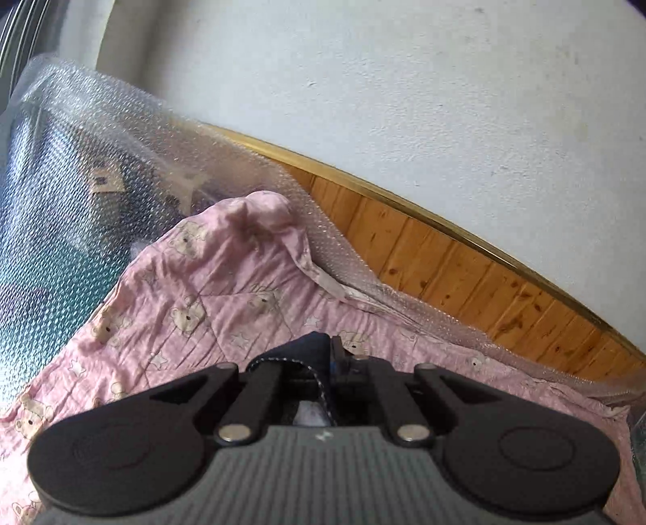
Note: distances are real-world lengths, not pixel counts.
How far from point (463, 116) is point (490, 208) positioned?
164 mm

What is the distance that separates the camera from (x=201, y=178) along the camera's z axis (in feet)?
1.581

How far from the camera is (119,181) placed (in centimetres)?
41.0

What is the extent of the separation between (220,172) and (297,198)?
0.144m

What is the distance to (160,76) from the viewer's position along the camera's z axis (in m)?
0.459

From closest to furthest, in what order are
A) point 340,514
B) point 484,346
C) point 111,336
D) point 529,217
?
point 340,514 < point 111,336 < point 529,217 < point 484,346

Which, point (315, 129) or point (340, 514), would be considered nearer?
point (340, 514)

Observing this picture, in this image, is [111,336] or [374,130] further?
[374,130]

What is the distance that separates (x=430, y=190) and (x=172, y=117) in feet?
1.481

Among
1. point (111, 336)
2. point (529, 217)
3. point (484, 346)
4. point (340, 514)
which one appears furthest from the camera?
point (484, 346)

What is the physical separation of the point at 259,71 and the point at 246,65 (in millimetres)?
28

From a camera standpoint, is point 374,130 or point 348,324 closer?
point 374,130

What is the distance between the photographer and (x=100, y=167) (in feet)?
1.279

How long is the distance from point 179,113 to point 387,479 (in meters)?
0.542

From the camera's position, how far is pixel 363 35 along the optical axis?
1.221 ft

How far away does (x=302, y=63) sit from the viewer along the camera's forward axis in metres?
0.416

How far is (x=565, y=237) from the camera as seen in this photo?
441mm

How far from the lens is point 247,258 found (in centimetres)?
47.3

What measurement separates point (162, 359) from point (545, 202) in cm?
66.0

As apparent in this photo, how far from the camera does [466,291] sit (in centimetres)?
53.7

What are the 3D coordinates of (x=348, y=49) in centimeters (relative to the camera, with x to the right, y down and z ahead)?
(3.8, -36.5, 39.0)

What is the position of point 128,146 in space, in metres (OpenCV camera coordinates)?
(-0.329, -0.216, 0.396)

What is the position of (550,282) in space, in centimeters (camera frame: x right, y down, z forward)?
(45.3, 1.4, 48.8)
